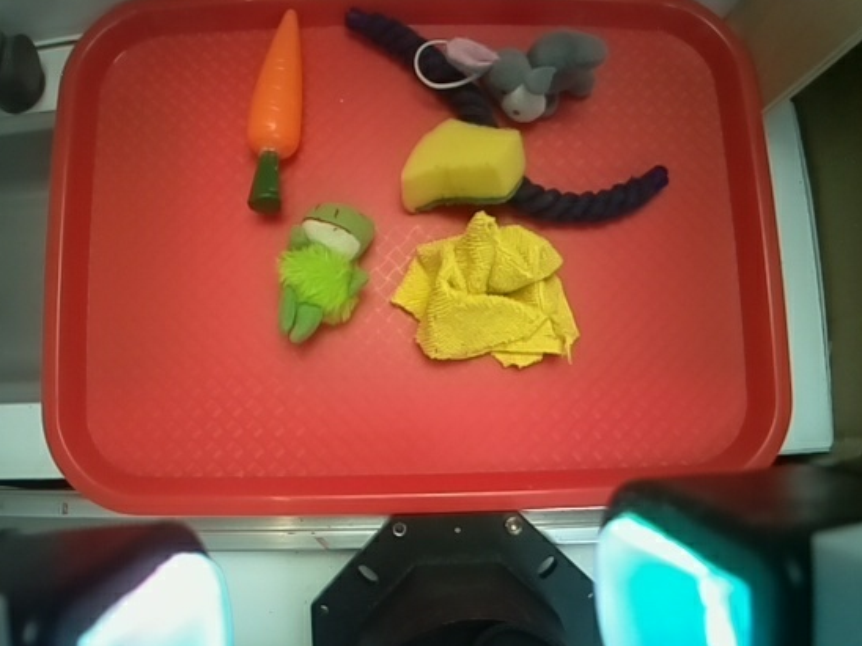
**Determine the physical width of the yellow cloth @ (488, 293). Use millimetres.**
83 mm.

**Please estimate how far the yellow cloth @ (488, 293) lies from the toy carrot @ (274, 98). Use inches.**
6.0 in.

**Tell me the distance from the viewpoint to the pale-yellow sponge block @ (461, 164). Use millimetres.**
249 mm.

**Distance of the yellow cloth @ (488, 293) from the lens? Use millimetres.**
268 mm.

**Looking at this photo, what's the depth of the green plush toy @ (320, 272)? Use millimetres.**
254 mm.

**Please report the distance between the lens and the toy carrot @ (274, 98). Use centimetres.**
26.8 cm.

